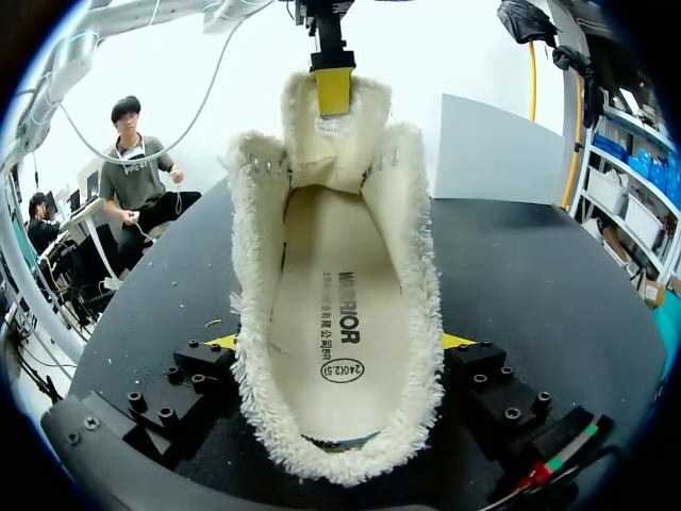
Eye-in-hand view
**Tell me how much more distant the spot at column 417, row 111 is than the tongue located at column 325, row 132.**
About 14.0cm.

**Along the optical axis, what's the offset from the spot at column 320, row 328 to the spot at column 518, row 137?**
Roughly 11.6cm farther from the camera.

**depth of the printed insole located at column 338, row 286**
Maybe 11.4cm.

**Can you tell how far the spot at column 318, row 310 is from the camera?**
I'd estimate 10.5cm.

